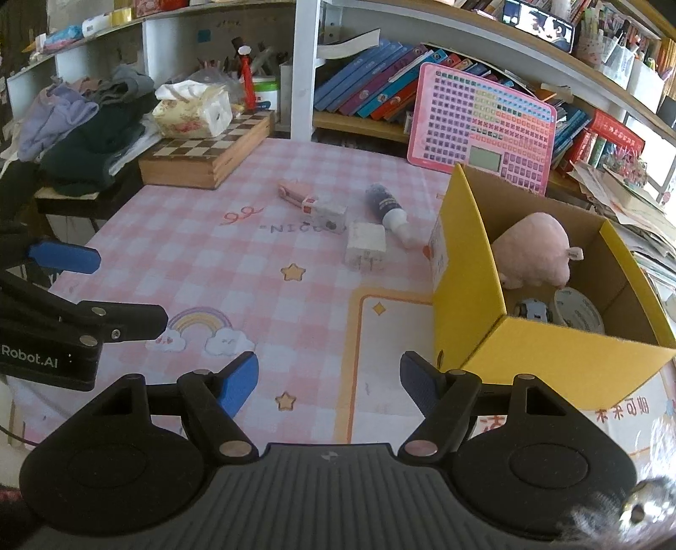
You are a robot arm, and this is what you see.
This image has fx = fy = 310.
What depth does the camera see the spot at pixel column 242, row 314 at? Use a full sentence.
The camera depth at the spot at pixel column 242, row 314 is 11.4 inches.

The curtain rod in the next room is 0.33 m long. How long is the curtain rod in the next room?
0.33 m

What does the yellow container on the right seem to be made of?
Cardboard

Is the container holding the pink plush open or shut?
It is open at the top.

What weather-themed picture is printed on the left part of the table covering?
A rainbow with clouds

